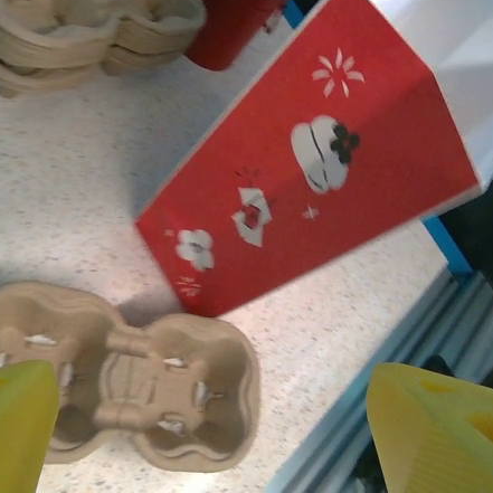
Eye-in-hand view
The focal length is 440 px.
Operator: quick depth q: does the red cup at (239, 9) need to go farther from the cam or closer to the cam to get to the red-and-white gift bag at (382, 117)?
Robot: Closer
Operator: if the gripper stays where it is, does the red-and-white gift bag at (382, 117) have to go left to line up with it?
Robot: Yes
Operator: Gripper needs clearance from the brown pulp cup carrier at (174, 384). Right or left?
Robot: Right
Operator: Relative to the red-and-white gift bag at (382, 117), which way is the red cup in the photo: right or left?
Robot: Left
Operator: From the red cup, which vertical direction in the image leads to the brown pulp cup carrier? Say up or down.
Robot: Down
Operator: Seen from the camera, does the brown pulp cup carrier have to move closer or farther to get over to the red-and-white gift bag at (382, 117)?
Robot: Closer
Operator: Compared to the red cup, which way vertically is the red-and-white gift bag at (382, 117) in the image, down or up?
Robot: Down
